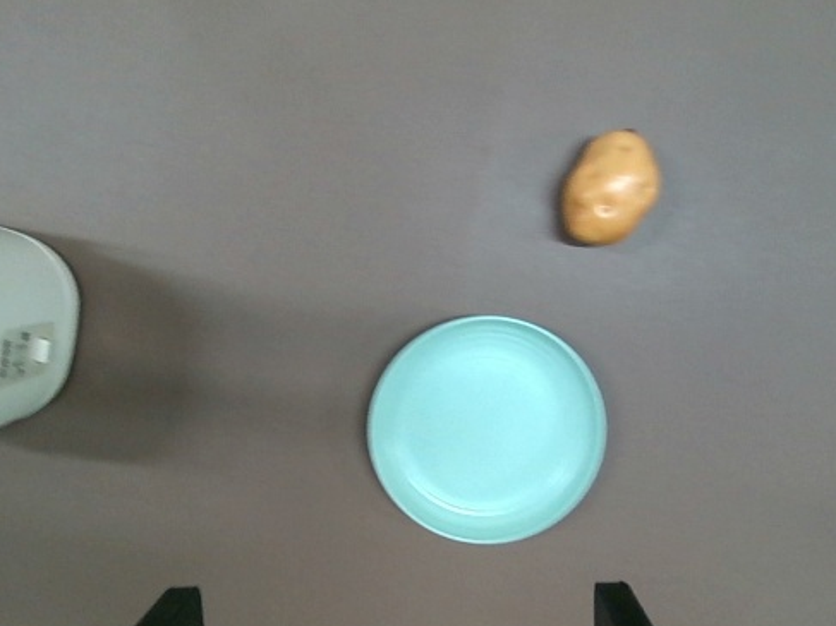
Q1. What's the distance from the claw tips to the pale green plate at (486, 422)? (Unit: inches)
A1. 16.6

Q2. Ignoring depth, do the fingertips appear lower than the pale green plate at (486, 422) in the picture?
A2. yes

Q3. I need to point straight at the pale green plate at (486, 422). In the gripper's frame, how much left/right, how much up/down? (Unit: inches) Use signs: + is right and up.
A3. (1.6, -2.4)

